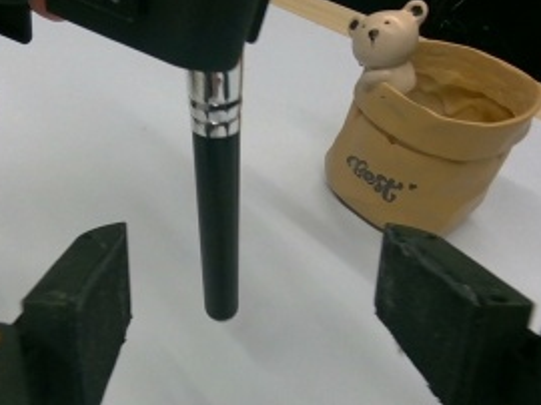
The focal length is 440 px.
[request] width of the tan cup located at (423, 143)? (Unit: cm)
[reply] The tan cup located at (423, 143) measures 7.4 cm across.
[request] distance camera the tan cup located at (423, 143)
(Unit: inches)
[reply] The tan cup located at (423, 143) sits 7.4 in from the camera.
